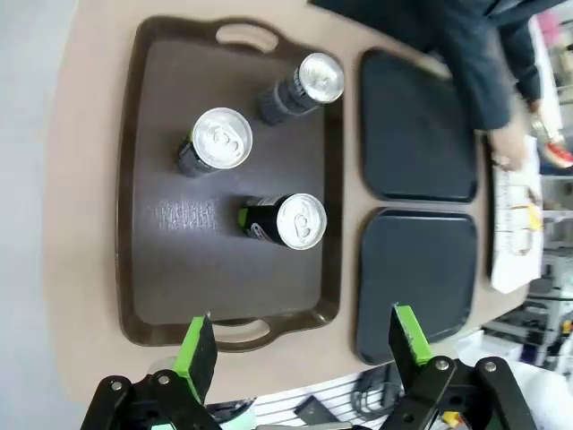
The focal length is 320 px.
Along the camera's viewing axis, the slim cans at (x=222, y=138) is 25.7 centimeters out.
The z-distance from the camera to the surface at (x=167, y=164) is 34.5 centimeters.
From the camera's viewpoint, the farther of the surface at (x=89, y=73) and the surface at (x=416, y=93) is the surface at (x=416, y=93).
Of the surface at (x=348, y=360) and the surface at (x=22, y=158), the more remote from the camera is the surface at (x=348, y=360).
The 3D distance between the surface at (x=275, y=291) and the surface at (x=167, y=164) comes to 21.0 centimeters.
